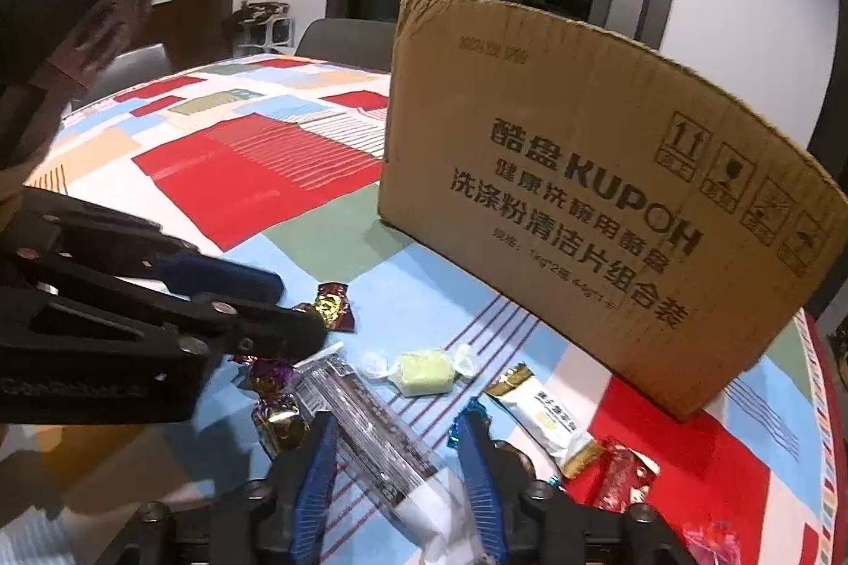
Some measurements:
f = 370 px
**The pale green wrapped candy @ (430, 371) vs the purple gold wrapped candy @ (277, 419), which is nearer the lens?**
The purple gold wrapped candy is the nearer one.

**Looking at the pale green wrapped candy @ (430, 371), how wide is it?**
Best guess: 1.8 centimeters.

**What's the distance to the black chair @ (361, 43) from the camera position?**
Roughly 66.8 centimeters.

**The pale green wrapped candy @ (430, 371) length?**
around 2.8 centimeters

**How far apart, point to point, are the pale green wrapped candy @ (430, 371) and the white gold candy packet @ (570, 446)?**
Close to 6.8 centimeters.

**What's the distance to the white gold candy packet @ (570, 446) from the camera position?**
Roughly 13.4 centimeters from the viewpoint.

